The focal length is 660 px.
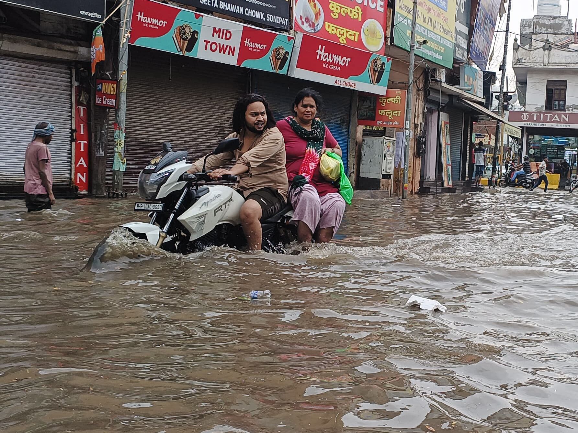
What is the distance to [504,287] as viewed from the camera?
475 cm

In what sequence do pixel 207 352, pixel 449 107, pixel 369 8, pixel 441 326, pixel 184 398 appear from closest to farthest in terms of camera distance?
pixel 184 398 → pixel 207 352 → pixel 441 326 → pixel 369 8 → pixel 449 107

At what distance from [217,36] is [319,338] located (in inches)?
428

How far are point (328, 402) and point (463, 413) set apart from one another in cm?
46

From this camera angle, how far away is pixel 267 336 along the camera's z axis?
312cm

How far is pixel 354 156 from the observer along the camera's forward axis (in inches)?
768

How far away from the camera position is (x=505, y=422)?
7.06 ft

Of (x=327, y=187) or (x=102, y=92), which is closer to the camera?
(x=327, y=187)

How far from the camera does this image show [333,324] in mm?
3420

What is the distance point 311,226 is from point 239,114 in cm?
111

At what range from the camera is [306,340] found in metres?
3.08

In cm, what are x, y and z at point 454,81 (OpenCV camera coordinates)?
(677, -552, 2671)

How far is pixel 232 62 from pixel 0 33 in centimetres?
478

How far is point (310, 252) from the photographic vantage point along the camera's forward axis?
570cm

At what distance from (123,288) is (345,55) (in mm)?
13893

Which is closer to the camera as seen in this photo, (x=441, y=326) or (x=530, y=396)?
(x=530, y=396)

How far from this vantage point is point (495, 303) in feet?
13.8

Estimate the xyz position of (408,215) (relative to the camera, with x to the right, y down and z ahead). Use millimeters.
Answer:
(2228, -24, 12188)

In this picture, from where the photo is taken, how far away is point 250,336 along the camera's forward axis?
122 inches

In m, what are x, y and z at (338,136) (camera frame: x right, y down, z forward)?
(1.45, -2.33, 19.10)

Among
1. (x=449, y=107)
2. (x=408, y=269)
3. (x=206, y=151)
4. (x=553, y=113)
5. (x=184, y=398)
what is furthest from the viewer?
(x=553, y=113)

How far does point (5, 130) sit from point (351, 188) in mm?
7124
